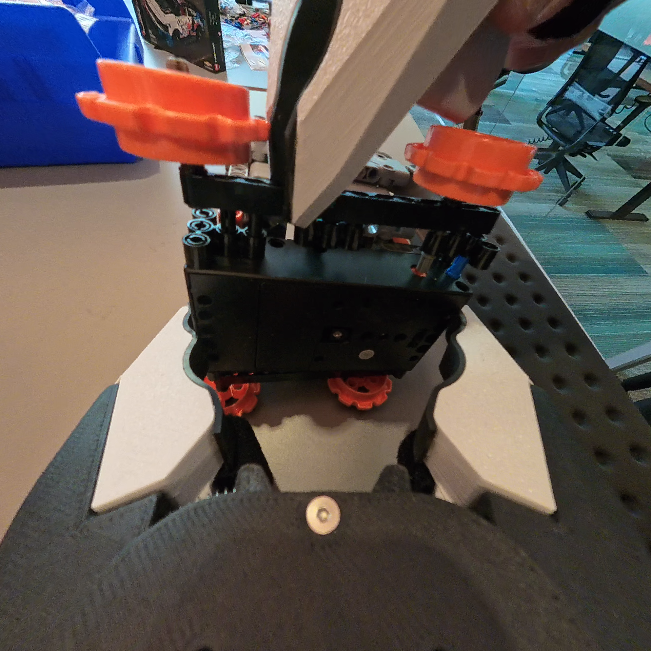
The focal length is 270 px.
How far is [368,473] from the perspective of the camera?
5.94 inches

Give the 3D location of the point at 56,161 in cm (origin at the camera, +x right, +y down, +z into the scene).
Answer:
(-23.8, -14.5, 24.2)

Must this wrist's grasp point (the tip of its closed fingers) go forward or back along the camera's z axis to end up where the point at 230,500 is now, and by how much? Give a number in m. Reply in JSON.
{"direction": "back", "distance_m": 0.101}

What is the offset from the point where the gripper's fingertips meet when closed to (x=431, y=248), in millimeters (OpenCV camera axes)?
(37, -12, -55)

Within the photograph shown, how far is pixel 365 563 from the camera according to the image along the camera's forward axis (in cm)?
4.3

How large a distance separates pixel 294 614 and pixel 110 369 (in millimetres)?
175

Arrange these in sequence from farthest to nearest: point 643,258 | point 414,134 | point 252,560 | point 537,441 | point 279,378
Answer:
point 643,258
point 414,134
point 279,378
point 537,441
point 252,560

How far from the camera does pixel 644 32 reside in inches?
73.38

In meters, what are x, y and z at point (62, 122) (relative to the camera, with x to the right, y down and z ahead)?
(-0.211, -0.162, 0.219)

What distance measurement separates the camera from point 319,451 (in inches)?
6.04

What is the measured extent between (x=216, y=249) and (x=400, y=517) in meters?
0.09

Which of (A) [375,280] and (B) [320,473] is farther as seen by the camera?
(B) [320,473]

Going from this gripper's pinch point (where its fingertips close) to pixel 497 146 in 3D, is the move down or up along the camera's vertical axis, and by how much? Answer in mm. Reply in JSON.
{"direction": "up", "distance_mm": 28}

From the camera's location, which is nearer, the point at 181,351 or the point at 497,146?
the point at 497,146

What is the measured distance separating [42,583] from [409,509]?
62 millimetres

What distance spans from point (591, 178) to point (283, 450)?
3.75m

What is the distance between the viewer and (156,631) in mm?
38

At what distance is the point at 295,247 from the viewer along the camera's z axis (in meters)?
0.10

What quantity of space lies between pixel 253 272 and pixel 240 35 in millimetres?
2040

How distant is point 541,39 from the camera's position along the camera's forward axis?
0.08m

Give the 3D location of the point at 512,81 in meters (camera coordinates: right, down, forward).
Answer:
(2.239, -2.931, 3.276)

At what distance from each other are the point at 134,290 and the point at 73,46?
16.9cm

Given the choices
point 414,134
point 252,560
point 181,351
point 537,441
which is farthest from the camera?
point 414,134

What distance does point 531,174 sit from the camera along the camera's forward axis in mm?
72

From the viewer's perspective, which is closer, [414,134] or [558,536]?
[558,536]

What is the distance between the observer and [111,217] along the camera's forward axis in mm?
223

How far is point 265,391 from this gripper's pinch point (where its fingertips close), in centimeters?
6.8
